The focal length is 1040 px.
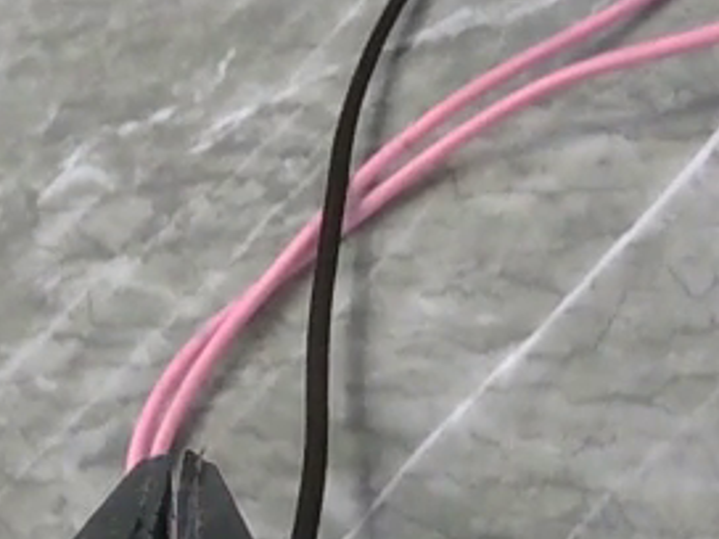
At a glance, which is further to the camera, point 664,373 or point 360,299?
point 360,299

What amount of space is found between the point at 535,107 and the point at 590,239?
4.0cm

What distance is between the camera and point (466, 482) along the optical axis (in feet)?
0.677

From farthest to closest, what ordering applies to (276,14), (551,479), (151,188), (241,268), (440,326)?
(276,14) → (151,188) → (241,268) → (440,326) → (551,479)

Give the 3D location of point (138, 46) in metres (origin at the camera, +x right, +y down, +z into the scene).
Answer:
(-0.067, -0.068, 0.316)

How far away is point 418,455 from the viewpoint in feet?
0.698

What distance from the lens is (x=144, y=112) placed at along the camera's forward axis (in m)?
0.298

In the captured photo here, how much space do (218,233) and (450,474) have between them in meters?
0.091

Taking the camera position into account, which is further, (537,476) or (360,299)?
(360,299)

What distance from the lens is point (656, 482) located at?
0.195 meters

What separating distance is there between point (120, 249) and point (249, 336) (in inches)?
2.04

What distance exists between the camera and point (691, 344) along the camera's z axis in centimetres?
20.9

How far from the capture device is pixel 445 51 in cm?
27.2

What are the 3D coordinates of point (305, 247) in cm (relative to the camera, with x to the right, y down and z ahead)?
(-1.3, -0.5, 24.5)

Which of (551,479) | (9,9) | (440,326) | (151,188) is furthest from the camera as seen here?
(9,9)

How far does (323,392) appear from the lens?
22.4cm

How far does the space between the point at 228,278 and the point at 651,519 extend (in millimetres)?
113

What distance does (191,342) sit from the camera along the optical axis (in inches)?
9.39

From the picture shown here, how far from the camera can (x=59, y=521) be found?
23.1 cm

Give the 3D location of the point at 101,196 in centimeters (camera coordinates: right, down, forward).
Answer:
(-7.2, -2.0, 28.5)

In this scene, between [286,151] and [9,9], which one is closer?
[286,151]

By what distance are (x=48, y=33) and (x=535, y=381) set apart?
20.8cm

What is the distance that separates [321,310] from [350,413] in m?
0.025
